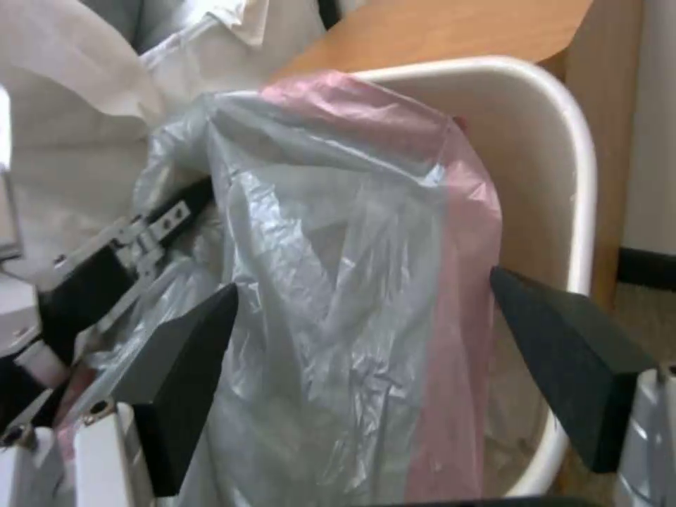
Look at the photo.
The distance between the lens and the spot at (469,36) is 12.0 inches.
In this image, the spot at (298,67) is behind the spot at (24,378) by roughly 11.3 inches.
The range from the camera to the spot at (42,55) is 12.0 inches.
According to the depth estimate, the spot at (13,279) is 8.0 inches from the camera.
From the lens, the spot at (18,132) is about 11.4 inches away.
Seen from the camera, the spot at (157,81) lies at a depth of 18.6 inches.
